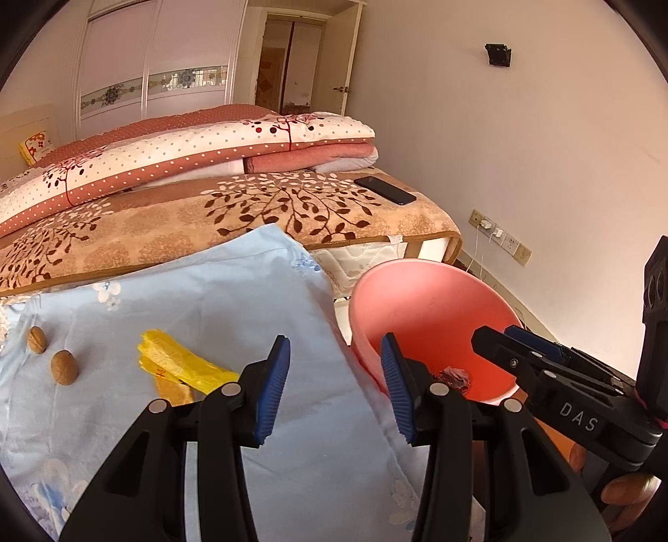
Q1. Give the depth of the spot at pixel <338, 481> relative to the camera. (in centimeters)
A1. 14.6

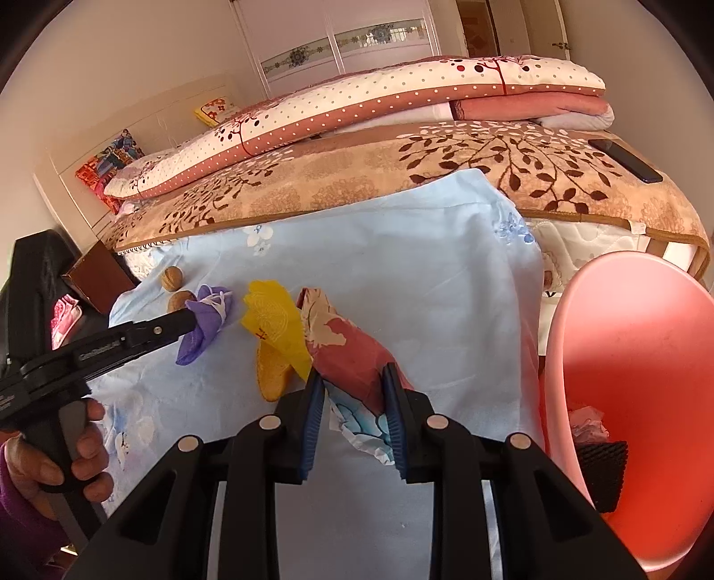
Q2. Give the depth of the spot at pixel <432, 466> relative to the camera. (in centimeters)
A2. 6.4

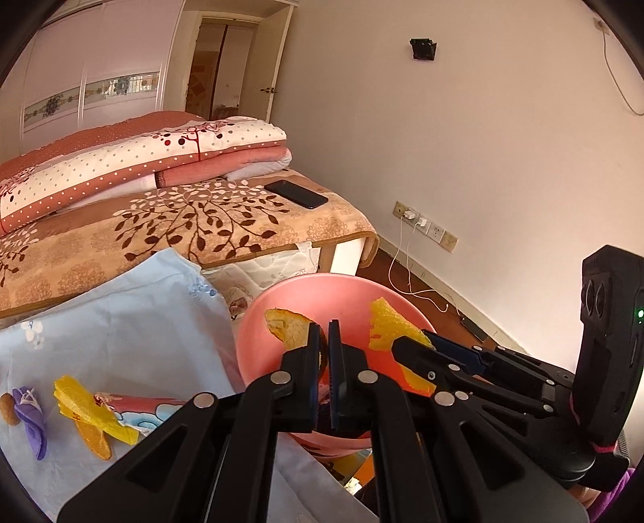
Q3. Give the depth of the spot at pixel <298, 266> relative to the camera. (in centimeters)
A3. 55.1

